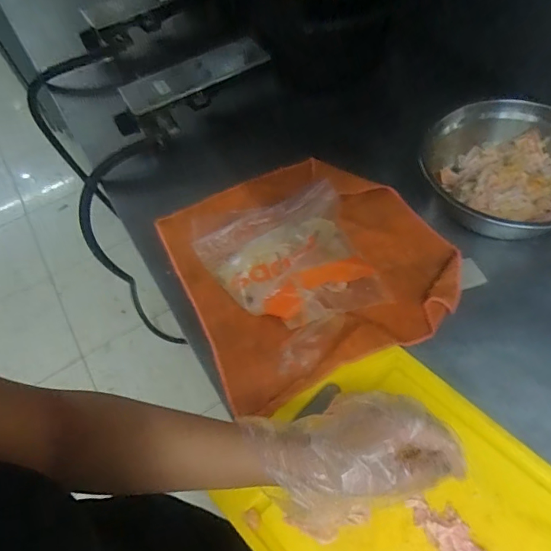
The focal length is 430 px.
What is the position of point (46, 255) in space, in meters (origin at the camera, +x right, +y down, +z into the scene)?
(-0.867, -0.079, 1.695)

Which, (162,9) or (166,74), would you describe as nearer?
(166,74)

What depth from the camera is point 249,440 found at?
0.335m

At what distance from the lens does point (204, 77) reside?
2.299 feet

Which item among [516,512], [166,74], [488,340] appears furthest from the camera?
[166,74]

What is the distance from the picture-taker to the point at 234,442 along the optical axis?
13.16 inches

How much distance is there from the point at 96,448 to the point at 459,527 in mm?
311

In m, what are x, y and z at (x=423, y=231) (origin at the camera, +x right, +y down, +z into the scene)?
(0.198, -0.059, 0.567)

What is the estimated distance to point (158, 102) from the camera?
2.251ft

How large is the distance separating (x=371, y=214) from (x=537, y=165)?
0.789 feet

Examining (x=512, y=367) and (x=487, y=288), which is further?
(x=487, y=288)

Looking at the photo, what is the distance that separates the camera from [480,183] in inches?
21.42

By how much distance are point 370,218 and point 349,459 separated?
35.6 cm

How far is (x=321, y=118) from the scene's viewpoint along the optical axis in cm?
84.7

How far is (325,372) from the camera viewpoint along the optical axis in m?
0.471

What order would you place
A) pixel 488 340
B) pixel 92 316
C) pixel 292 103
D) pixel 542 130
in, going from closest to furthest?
pixel 488 340 → pixel 542 130 → pixel 292 103 → pixel 92 316

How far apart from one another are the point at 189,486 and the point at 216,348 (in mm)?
192

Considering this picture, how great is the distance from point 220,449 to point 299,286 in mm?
175

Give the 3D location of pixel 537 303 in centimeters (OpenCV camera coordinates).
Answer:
(30.8, 3.3, 49.4)

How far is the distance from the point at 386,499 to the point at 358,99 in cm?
71.6

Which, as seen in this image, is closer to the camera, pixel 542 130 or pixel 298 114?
pixel 542 130

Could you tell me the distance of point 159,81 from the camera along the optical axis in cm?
71.1

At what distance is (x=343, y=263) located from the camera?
1.492 ft
